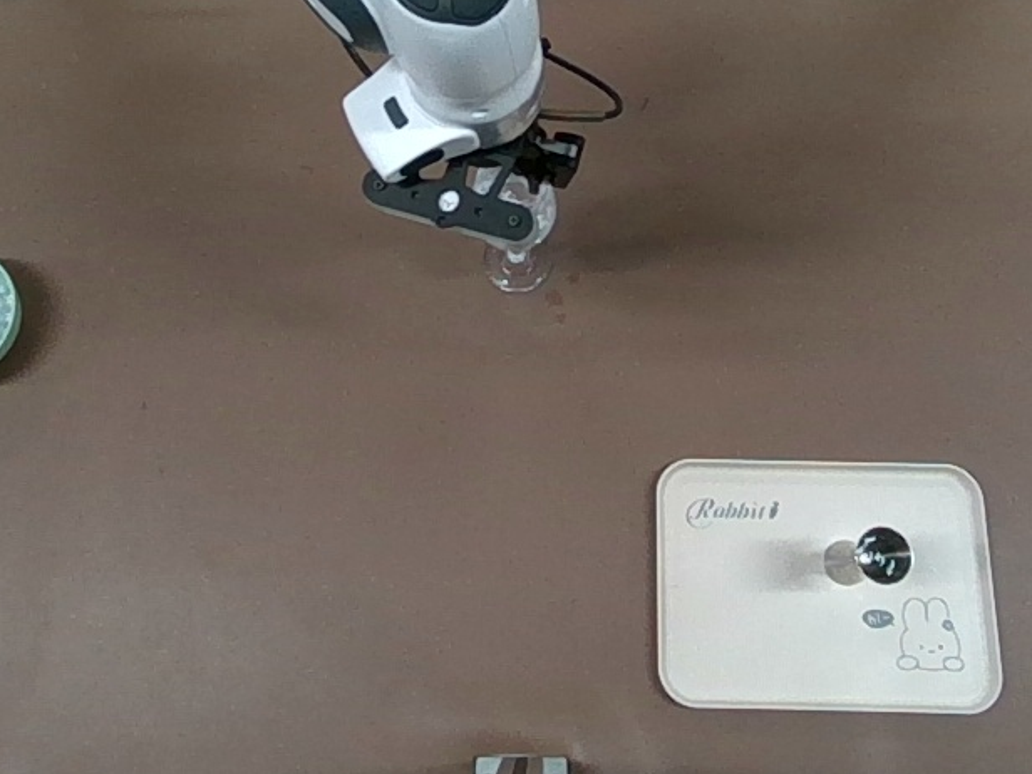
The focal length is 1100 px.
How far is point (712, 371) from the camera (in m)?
1.091
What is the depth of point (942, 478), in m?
1.045
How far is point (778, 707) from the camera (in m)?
0.977
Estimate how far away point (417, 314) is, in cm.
112.0
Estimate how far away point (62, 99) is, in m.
1.221
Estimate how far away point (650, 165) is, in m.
1.173
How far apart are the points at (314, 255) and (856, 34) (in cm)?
64.1
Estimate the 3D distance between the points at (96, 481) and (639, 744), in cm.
56.3
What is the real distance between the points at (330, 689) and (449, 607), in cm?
12.7
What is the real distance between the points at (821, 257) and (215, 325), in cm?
62.3
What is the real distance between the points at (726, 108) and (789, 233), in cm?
15.6
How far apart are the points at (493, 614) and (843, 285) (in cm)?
47.4
